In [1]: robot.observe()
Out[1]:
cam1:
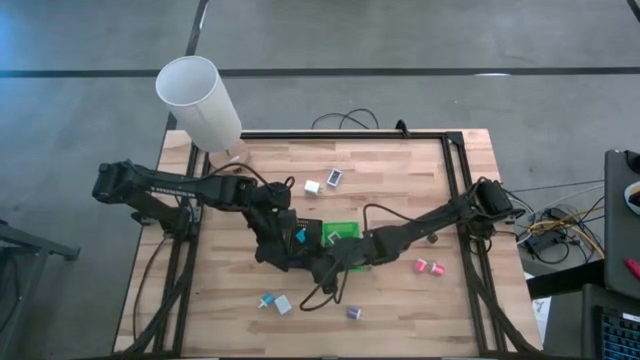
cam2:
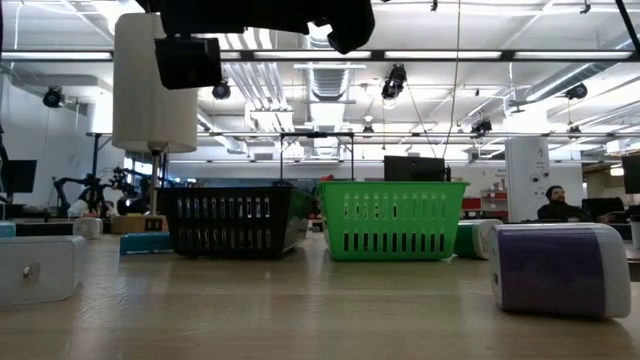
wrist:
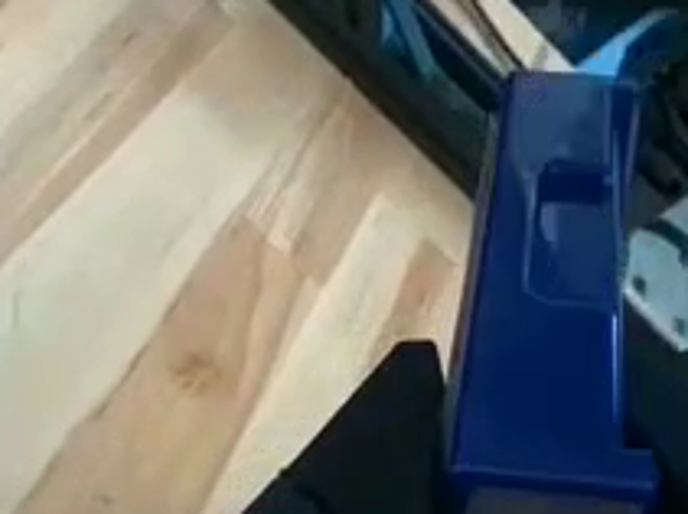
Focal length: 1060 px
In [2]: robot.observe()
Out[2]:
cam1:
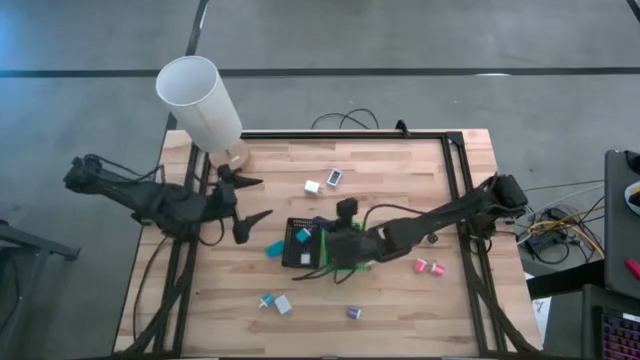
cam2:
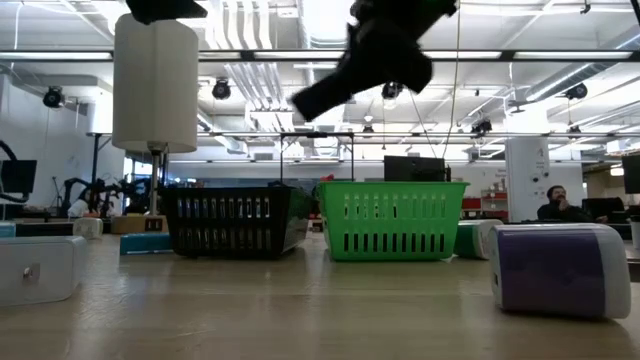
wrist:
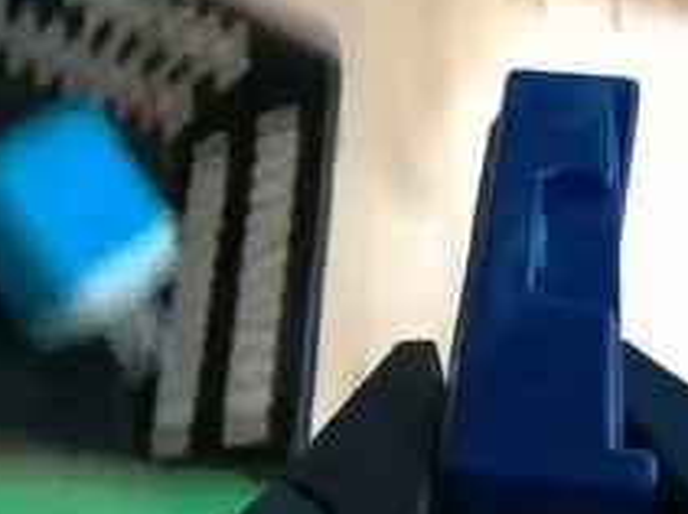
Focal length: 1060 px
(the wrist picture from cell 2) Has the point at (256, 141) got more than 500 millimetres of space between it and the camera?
No
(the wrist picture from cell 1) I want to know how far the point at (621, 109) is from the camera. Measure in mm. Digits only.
105
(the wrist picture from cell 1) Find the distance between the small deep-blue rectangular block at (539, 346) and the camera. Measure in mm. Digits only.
85
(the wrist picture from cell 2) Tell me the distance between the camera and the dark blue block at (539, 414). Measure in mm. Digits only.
82
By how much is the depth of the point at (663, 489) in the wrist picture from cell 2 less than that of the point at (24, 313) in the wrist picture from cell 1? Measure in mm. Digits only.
230
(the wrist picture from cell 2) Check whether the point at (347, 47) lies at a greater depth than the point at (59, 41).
Yes
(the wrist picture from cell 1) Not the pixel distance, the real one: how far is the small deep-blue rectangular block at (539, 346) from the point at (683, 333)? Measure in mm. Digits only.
443
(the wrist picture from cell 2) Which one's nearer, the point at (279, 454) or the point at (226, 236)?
point at (279, 454)
